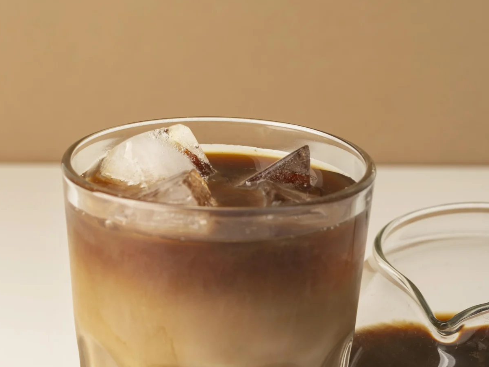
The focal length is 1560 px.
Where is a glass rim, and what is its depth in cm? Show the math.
Pixel: (213, 208)
Edges: (63, 161), (375, 171)
Apparent size = √((375 − 63)² + (171 − 161)²) = 312 px
Physical size ≈ 8.7 cm
Distance from the camera = focal length × physical size ÷ apparent size = 1560 × 8.7 ÷ 312 = 43.5 cm
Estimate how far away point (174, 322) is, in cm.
42.9
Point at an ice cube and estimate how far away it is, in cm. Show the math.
Pixel: (155, 157)
Edges: (100, 169), (201, 149)
Apparent size = √((201 − 100)² + (169 − 149)²) = 103 px
Physical size ≈ 3.0 cm
Distance from the camera = focal length × physical size ÷ apparent size = 1560 × 3.0 ÷ 103 = 45.4 cm
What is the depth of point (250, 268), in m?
0.42
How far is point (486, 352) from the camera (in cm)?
49.2
